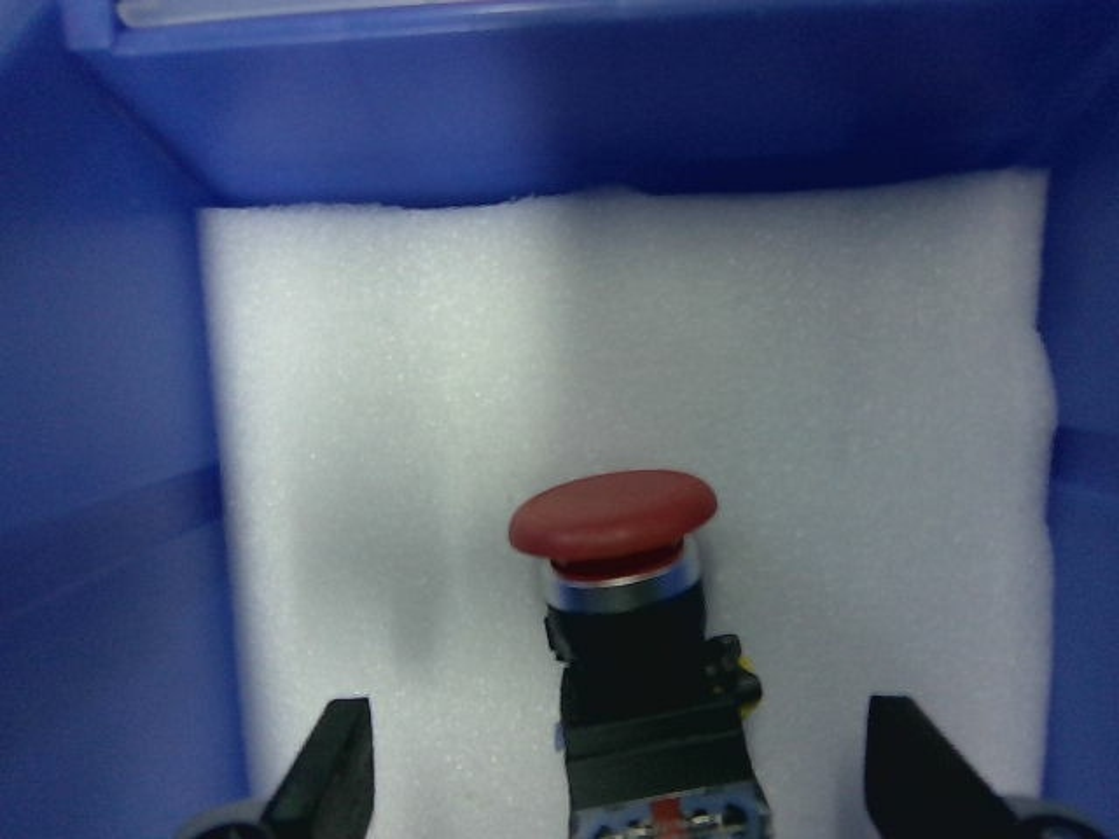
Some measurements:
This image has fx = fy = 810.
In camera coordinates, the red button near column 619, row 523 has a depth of 139 millimeters.
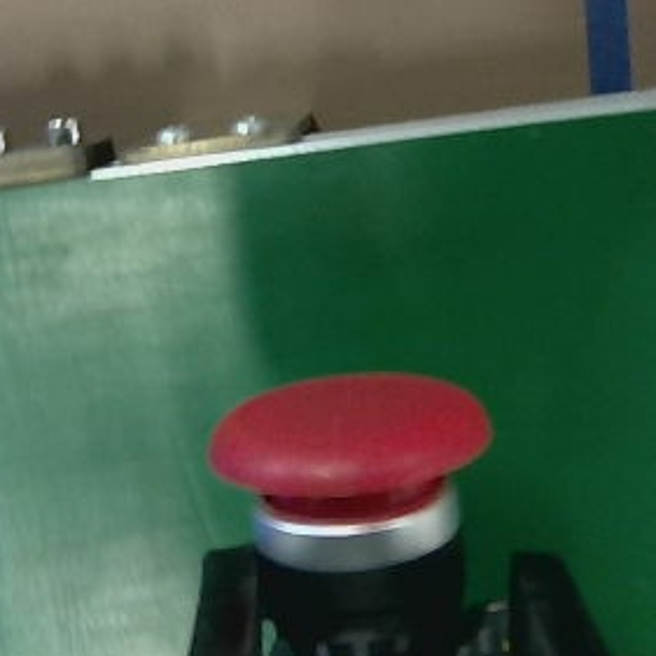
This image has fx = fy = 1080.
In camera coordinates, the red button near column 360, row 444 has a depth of 148 millimeters.
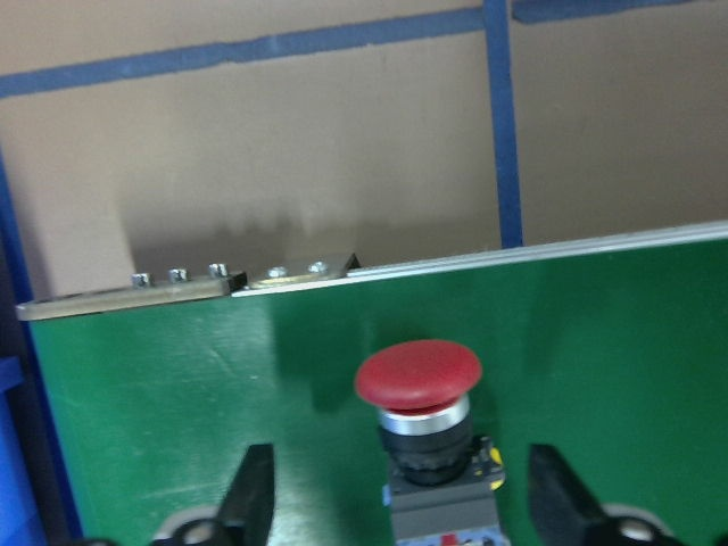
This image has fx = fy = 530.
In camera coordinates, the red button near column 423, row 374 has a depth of 168 millimeters.
